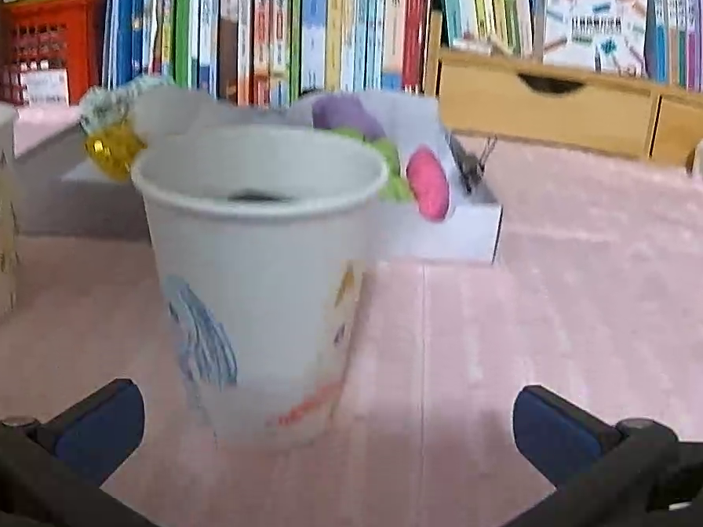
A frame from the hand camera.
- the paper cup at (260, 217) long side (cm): 10.1
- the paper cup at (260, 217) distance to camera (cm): 13.5
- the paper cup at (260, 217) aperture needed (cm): 5.7
